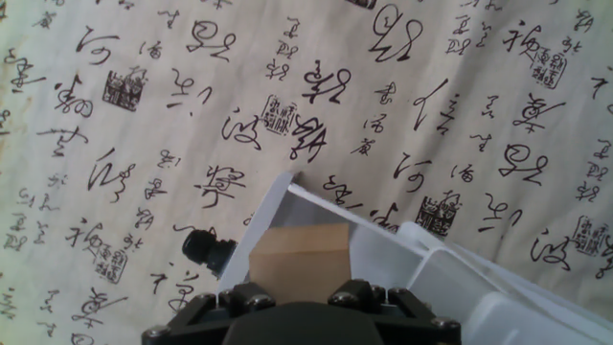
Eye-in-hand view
pixel (285,144) depth estimate (cm) = 39.2
pixel (481,311) depth estimate (cm) = 21.1
pixel (94,306) depth estimate (cm) = 39.8
